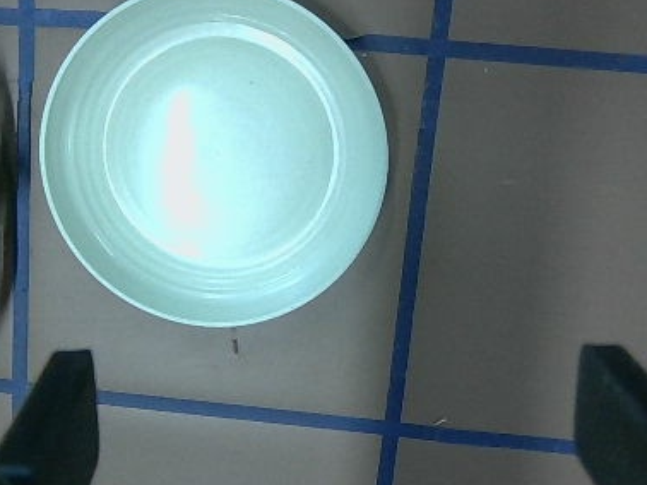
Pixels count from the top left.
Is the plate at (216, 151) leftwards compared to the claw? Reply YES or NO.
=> YES
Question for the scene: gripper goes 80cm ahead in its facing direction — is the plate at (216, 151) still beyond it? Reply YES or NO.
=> NO
